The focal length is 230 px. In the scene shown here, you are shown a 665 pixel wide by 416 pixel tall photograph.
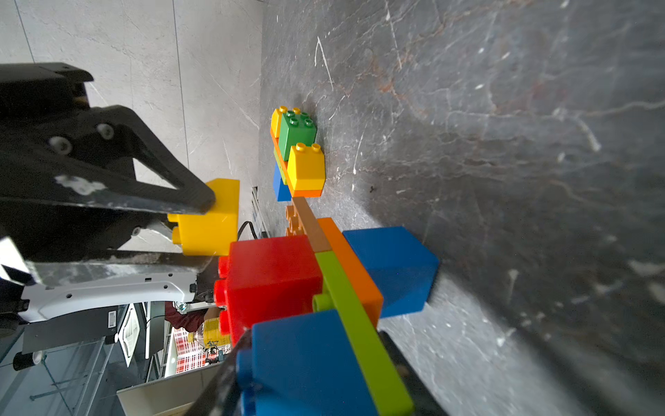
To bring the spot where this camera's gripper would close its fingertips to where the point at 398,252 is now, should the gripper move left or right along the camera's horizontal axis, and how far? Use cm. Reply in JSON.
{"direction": "right", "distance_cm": 4.0}

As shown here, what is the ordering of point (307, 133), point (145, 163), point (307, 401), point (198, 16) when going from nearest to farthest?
1. point (307, 401)
2. point (145, 163)
3. point (307, 133)
4. point (198, 16)

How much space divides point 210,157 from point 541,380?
0.698 meters

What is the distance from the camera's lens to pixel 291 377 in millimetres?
64

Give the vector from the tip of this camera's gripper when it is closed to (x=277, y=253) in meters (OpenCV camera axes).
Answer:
(-0.020, -0.031, 0.013)

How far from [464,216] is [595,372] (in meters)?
0.058

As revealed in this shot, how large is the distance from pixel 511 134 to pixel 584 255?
0.044m

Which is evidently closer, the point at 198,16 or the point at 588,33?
the point at 588,33

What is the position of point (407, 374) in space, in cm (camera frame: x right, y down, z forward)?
(2.7, 4.7, 7.1)

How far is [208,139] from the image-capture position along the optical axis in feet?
2.031

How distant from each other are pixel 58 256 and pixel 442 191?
0.646 feet

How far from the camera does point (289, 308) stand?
0.098 m

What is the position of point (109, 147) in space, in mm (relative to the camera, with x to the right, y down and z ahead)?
(-111, -30, 123)

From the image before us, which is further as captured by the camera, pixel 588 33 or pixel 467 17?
pixel 467 17

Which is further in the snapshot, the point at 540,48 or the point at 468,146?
the point at 468,146

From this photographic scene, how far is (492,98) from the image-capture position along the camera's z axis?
0.094m

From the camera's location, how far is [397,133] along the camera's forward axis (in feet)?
0.476

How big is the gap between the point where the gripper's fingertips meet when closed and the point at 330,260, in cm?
3.1

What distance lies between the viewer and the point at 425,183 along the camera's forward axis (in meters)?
0.126

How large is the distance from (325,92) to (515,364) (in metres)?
0.236

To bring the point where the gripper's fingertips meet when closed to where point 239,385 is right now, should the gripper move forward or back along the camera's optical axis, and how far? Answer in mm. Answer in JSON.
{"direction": "back", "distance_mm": 27}

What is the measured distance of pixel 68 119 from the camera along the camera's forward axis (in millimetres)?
110

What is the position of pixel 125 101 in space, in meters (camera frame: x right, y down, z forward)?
(-0.443, -0.229, 0.532)

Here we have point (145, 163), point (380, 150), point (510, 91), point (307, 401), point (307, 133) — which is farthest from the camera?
point (307, 133)

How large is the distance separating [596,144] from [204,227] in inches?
6.24

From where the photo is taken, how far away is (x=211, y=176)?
0.659m

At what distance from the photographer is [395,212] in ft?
0.488
